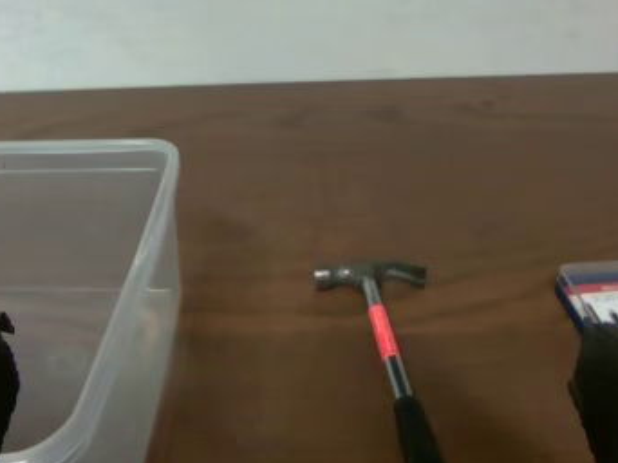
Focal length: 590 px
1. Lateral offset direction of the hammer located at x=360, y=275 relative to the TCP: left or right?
right
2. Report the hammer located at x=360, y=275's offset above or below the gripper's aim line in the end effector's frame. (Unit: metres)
down 0.139 m
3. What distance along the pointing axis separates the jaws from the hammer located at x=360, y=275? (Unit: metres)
around 0.220 m
